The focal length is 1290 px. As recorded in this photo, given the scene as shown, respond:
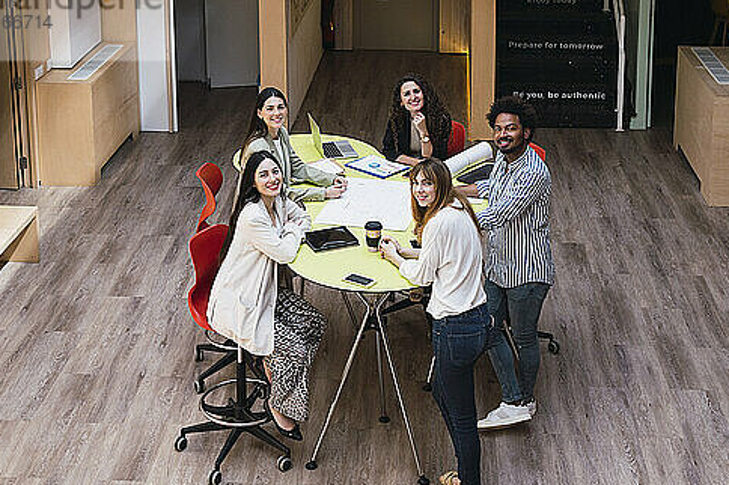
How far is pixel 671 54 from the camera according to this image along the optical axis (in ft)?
49.0

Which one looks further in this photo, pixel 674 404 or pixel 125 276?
pixel 125 276

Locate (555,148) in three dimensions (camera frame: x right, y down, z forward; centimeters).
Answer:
(166, -82, 1127)

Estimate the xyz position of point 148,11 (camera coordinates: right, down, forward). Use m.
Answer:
(-1.92, -2.05, 11.54)

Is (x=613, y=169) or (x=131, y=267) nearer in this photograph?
(x=131, y=267)

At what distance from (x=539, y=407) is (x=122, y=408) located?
2156 millimetres

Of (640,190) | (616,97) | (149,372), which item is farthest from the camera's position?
(616,97)

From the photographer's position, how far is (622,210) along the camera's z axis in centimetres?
966

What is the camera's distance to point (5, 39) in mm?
9575

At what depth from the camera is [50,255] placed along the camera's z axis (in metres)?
8.75

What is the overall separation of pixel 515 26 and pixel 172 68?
11.1ft

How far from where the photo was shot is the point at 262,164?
584cm

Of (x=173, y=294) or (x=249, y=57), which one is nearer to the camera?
(x=173, y=294)

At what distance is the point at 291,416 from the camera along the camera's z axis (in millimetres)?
6239

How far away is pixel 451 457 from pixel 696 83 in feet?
16.7

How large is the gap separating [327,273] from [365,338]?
1.51m

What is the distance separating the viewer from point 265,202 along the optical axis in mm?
5975

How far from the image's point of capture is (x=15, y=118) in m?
9.91

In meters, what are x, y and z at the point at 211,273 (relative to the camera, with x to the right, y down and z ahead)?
(-0.76, 0.15, 6.50)

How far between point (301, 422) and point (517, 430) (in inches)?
42.8

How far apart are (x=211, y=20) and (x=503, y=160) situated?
7914mm

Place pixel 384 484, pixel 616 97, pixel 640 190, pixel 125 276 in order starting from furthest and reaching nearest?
pixel 616 97, pixel 640 190, pixel 125 276, pixel 384 484

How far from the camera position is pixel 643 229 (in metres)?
9.22
